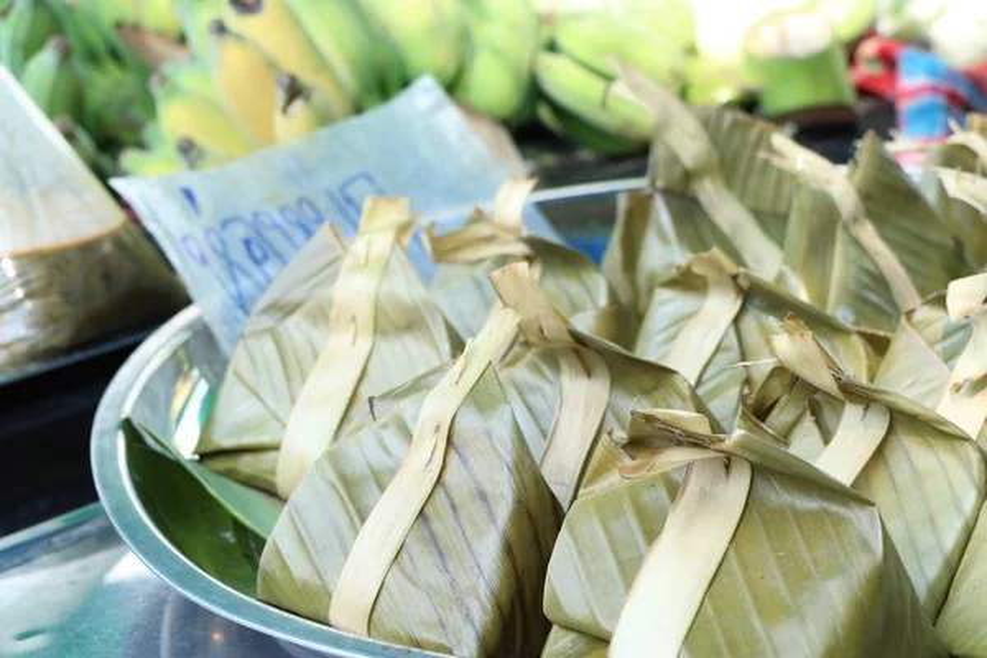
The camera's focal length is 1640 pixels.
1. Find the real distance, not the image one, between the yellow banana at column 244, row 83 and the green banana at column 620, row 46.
0.30 metres
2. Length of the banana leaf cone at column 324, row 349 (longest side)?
0.14 metres
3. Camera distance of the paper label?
0.83 metres
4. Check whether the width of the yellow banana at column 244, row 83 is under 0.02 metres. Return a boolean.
false
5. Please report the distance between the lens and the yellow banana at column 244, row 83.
0.96 metres
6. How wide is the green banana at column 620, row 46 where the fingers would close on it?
0.04 metres
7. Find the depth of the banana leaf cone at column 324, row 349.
0.69 metres
